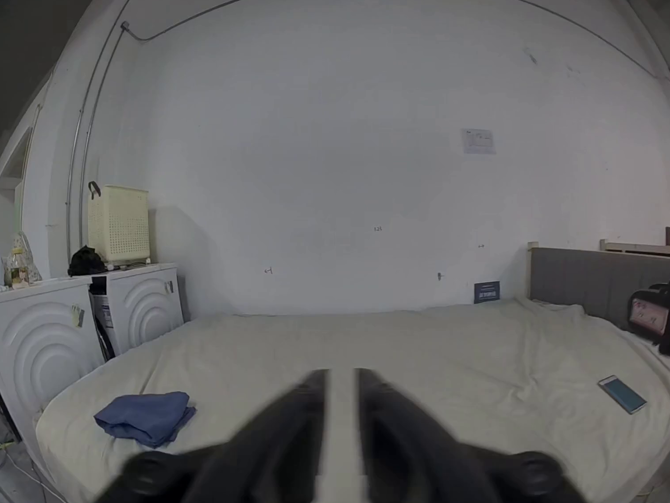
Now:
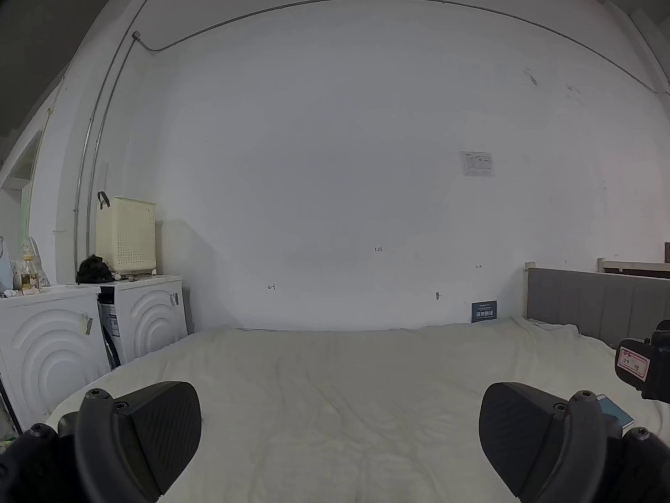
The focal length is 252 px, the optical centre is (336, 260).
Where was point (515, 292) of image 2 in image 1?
[518, 272]
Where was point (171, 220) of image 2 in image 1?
[165, 207]
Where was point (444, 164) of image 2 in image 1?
[443, 142]
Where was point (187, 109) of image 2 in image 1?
[178, 94]
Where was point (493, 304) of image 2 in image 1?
[496, 285]
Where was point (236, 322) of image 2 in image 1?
[233, 308]
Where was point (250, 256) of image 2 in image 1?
[245, 240]
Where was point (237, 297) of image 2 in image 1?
[233, 282]
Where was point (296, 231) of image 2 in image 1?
[293, 213]
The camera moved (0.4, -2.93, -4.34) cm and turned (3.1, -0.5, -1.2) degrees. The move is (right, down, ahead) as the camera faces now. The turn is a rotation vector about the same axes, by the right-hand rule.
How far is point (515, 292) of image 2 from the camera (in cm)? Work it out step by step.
In image 1: (518, 272)
Lens distortion: too large to triangulate
Estimated depth ≈ 131.1 cm
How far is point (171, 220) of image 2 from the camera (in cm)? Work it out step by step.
In image 1: (165, 207)
Lens distortion: too large to triangulate
Estimated depth ≈ 158.5 cm
